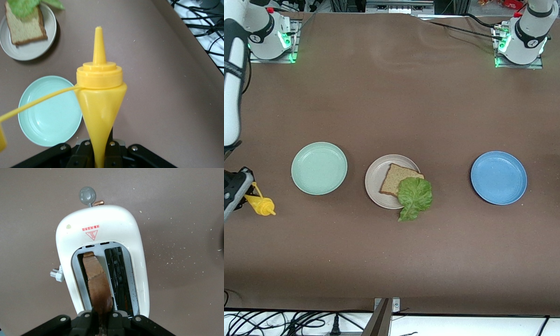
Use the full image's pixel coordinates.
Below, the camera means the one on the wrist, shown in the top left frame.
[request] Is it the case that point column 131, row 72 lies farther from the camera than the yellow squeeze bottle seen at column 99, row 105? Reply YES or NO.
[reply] YES
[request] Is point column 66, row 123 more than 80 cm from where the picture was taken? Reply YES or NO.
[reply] NO
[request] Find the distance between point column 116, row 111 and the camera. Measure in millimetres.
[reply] 120 mm
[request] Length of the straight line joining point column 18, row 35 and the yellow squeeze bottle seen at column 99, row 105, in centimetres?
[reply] 47.2 cm
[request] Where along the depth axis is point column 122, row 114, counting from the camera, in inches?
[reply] 15.1 in
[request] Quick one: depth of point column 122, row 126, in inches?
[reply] 14.9 in
